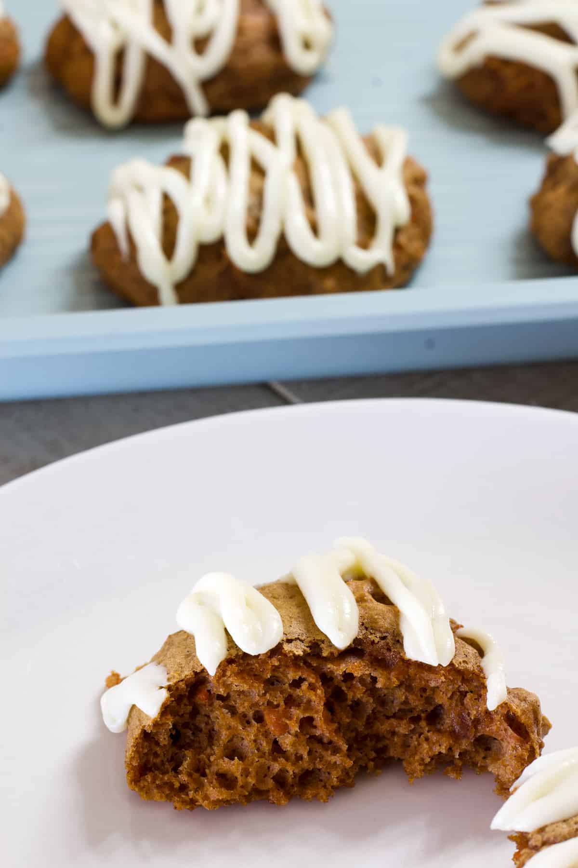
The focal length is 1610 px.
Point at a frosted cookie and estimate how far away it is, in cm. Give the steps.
Location: (316, 687)
Edge pixels: (101, 705), (531, 694)
Size in the image = sqrt((531 - 101)**2 + (705 - 694)**2) = 430 px
Real size ~ 6.1 cm
Depth = focal length * real size / size in the image = 1610 * 6.1 / 430 = 22.8 cm
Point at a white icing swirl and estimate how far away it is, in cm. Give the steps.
Location: (280, 200)
Edge pixels: (108, 216), (402, 174)
Size in the image = sqrt((402 - 108)**2 + (216 - 174)**2) = 297 px
Real size ~ 6.3 cm
Depth = focal length * real size / size in the image = 1610 * 6.3 / 297 = 34.2 cm
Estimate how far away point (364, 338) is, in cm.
31.2
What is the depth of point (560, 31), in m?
0.40
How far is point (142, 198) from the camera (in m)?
0.34
